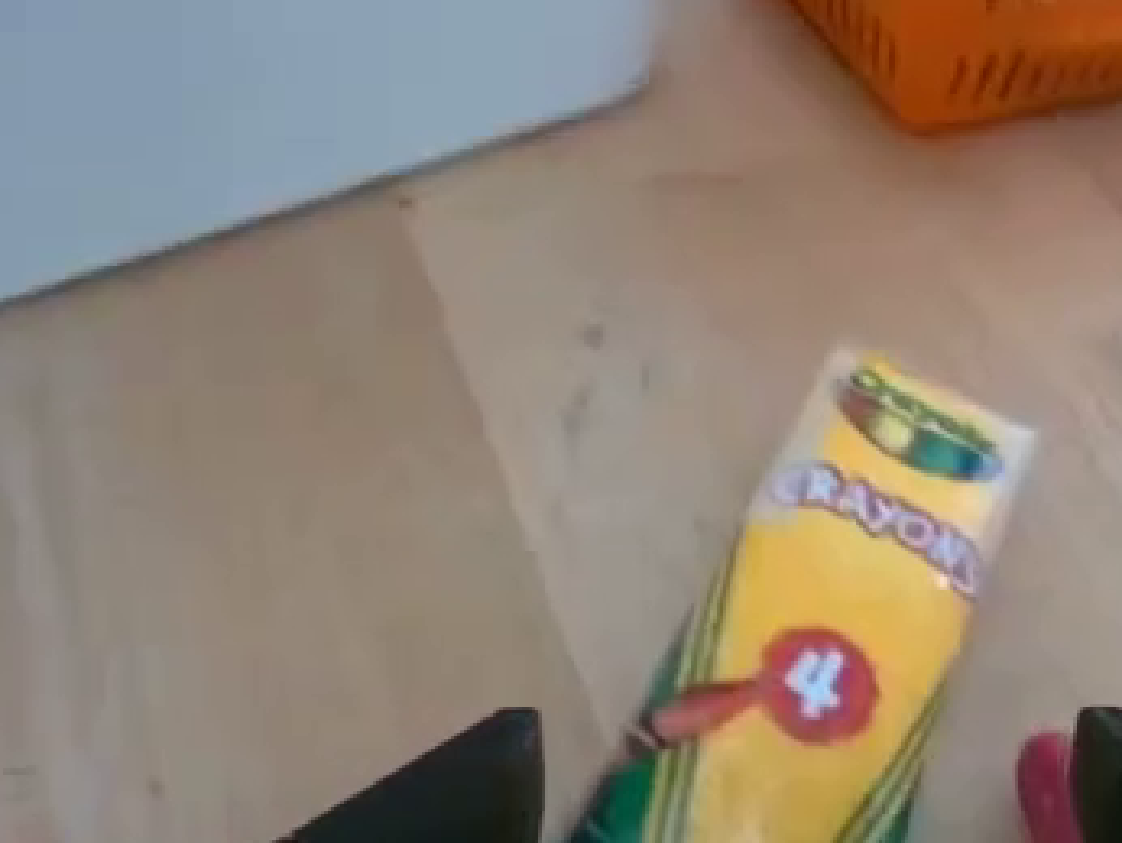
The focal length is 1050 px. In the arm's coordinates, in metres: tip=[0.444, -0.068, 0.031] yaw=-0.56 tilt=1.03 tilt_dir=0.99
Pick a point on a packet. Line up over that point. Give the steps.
Packet: pixel (796, 682)
Where the gripper would land: (795, 797)
Offset right in the picture ≈ 0.001 m
Offset up in the picture ≈ 0.015 m
Picture right, in the arm's axes = (cos(yaw), sin(yaw)) = (cos(-0.56), sin(-0.56)) = (0.847, -0.531)
Picture up, in the arm's axes = (-sin(yaw), cos(yaw)) = (0.531, 0.847)
Move = offset right · picture right + offset up · picture up = 0.001 · (0.847, -0.531) + 0.015 · (0.531, 0.847) = (0.009, 0.012) m
Goal = tip + move = (0.444, -0.068) + (0.009, 0.012) = (0.453, -0.056) m
Distance to move = √(0.009² + 0.012²) = 0.015 m
Lined up already (within 0.02 m)? 0.015 < 0.02, so yes
